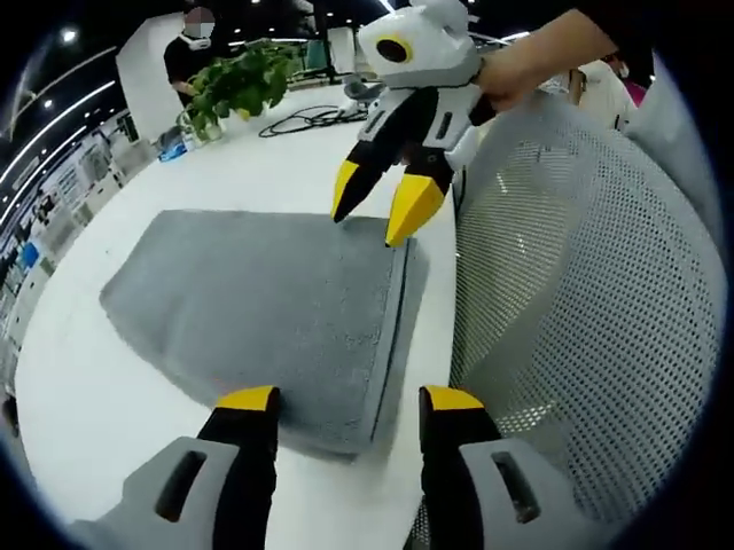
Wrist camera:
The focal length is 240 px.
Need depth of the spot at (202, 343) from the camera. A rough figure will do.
about 148 millimetres
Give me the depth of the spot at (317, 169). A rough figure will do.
about 342 millimetres
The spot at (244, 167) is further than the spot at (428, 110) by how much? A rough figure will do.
about 229 millimetres
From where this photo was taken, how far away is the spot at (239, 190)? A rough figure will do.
about 328 millimetres
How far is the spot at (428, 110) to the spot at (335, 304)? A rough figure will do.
about 173 millimetres
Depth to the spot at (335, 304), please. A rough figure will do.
about 164 millimetres
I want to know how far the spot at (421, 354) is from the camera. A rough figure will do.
about 156 millimetres
